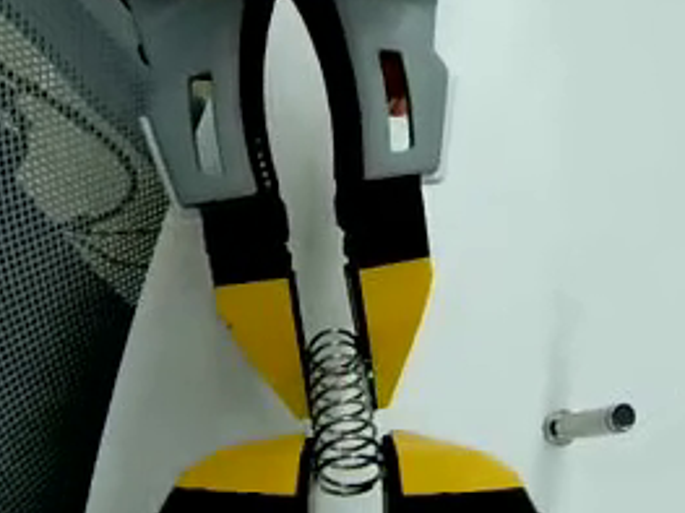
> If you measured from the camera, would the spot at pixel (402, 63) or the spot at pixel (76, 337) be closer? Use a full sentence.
Between the spot at pixel (402, 63) and the spot at pixel (76, 337), the lens is nearest to the spot at pixel (402, 63).
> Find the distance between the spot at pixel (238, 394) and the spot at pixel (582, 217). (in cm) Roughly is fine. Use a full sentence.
The spot at pixel (238, 394) and the spot at pixel (582, 217) sit about 19 centimetres from each other.
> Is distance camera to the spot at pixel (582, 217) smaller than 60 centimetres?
Yes.
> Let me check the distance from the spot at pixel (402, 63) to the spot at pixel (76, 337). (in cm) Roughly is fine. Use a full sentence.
The actual distance between the spot at pixel (402, 63) and the spot at pixel (76, 337) is close to 21 centimetres.
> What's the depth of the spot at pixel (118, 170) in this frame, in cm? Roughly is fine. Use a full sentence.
The scene depth at the spot at pixel (118, 170) is 26 centimetres.
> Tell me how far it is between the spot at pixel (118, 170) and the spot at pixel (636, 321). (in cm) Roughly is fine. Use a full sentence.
The spot at pixel (118, 170) and the spot at pixel (636, 321) sit about 27 centimetres from each other.
